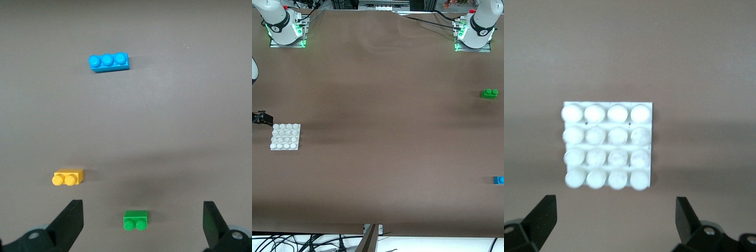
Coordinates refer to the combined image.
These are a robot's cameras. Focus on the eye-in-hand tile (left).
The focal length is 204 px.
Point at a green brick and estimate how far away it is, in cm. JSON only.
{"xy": [135, 220], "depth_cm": 52.9}
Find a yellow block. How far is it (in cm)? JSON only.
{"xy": [68, 177], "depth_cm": 50.7}
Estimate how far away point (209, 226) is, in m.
0.141
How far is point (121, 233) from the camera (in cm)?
57.6
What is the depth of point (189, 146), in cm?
56.1
